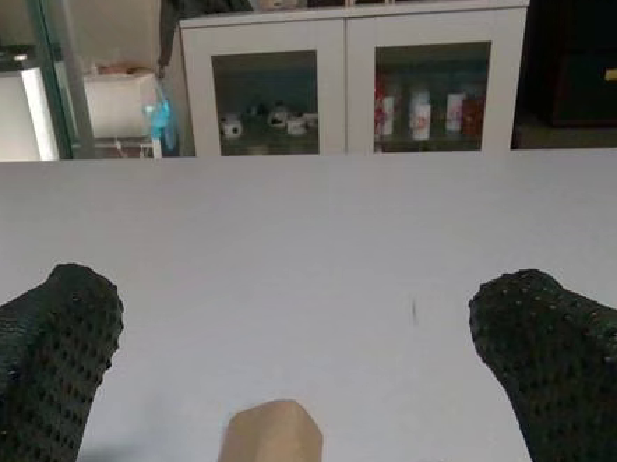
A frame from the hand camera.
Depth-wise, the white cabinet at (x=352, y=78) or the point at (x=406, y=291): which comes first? point at (x=406, y=291)
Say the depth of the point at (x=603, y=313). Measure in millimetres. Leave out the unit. 81
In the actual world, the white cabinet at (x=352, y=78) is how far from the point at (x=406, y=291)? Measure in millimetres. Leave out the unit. 811
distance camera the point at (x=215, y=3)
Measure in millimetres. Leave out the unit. 1260
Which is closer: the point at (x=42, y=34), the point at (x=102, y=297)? point at (x=102, y=297)
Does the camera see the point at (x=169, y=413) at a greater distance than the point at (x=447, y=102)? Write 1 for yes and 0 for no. 0
